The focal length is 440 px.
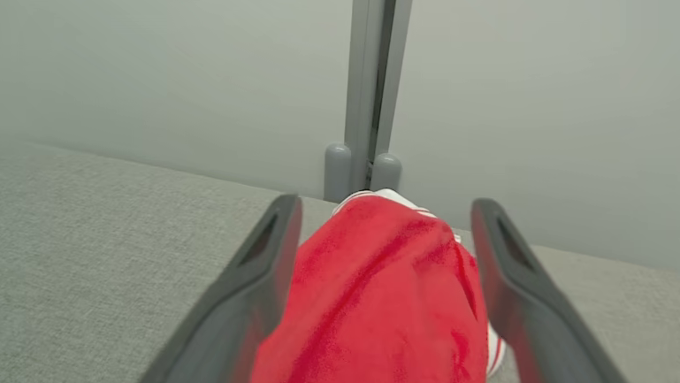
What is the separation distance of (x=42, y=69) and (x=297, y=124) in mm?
394

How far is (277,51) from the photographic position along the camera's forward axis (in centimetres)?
55.1

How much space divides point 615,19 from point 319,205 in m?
0.360

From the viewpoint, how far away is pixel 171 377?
64mm

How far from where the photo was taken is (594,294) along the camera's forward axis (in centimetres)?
27.7

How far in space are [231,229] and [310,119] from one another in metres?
0.320

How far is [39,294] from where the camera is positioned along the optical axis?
25.0 centimetres

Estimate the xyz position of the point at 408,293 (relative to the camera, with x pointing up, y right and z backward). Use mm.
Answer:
(-52, 35, -222)

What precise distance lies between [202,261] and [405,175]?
39.0cm

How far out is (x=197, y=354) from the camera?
0.068 meters

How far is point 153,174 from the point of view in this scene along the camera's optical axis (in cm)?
37.3

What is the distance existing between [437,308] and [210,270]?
13.7 centimetres

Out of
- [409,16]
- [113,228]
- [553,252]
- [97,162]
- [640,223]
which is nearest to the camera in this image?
[113,228]

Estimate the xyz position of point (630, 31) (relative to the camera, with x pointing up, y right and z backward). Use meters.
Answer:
(0.168, 0.303, -0.414)

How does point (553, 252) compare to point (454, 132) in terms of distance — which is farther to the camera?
point (454, 132)

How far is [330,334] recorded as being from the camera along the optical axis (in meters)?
0.205

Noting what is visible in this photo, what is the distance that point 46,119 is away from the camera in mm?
739

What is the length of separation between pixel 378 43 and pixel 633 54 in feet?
0.936

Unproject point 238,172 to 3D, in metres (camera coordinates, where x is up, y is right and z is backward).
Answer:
(0.031, -0.156, -0.694)

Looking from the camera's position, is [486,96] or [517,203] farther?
[517,203]

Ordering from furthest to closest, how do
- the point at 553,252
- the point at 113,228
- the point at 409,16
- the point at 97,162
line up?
the point at 409,16, the point at 97,162, the point at 553,252, the point at 113,228

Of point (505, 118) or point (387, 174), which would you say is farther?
point (387, 174)

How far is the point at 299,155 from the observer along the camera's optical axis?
2.107ft
